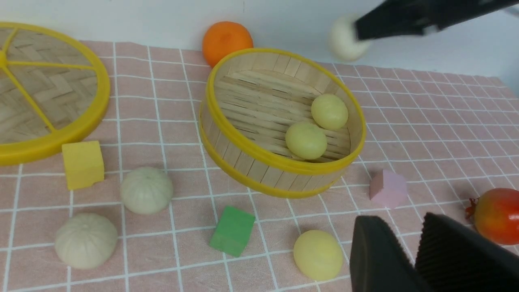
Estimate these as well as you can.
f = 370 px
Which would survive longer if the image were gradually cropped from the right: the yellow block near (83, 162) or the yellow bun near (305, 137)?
The yellow block.
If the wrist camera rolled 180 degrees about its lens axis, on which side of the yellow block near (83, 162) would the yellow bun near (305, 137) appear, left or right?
Left.
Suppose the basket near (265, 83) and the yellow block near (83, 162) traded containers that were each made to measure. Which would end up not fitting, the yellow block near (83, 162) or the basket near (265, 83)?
The basket.
